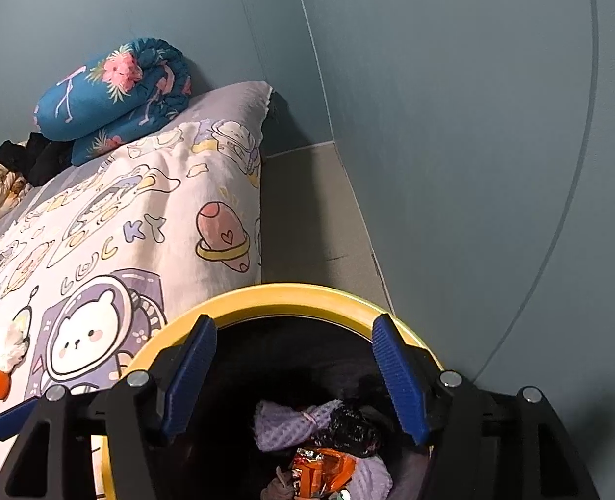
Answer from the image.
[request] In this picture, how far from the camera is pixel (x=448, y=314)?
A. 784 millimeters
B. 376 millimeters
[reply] B
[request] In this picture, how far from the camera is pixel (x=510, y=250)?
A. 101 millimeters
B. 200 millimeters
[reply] B
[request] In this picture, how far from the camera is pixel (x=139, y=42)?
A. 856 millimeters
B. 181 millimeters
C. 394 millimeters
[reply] A
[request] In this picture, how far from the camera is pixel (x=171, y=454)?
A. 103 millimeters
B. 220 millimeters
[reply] B
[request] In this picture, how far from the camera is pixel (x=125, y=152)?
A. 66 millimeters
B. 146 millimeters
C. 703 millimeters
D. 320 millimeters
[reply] C
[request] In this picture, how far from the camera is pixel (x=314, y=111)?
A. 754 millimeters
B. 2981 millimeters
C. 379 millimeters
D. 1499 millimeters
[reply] D
